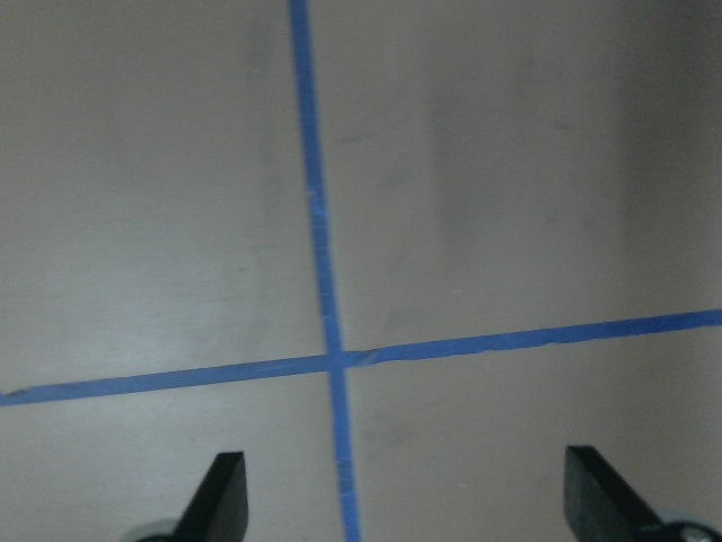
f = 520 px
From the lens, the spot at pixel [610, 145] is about 27.8 centimeters away.
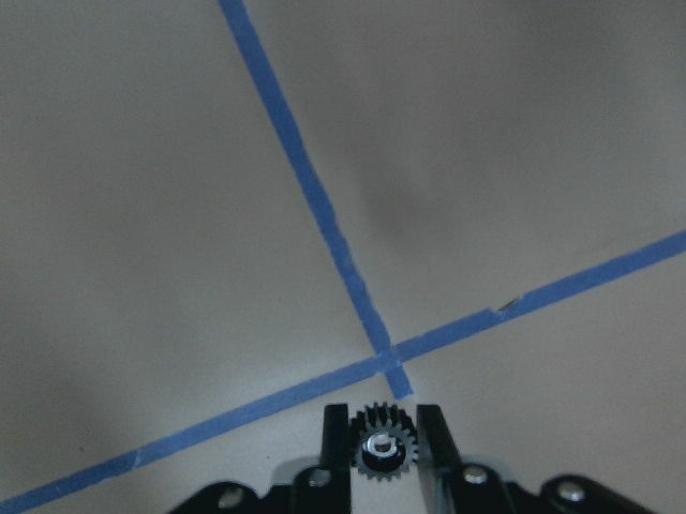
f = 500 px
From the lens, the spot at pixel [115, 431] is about 25.3 centimeters away.
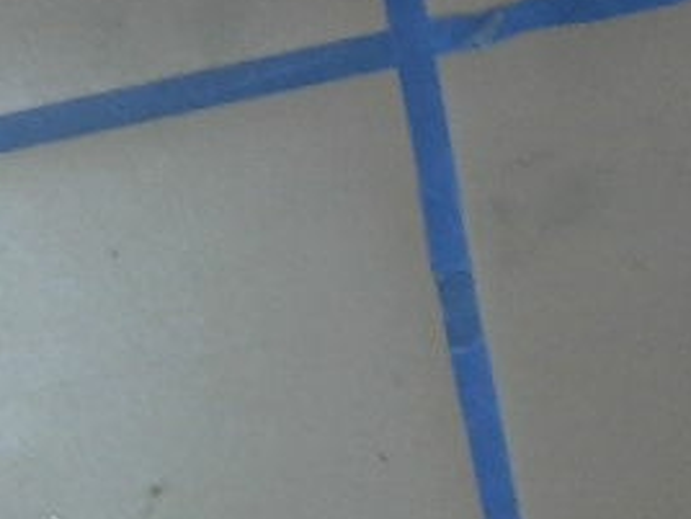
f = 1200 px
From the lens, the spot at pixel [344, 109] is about 30.6 centimeters away.
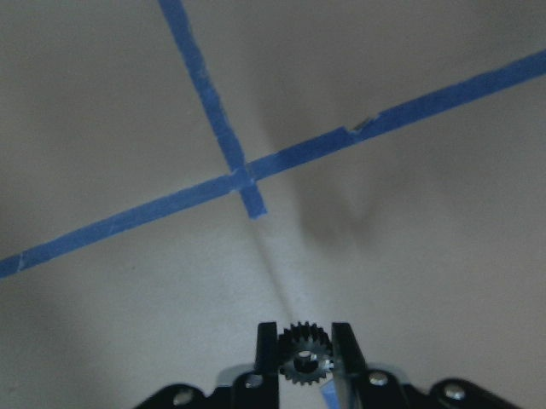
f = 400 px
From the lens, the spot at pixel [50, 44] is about 19.1 centimeters away.
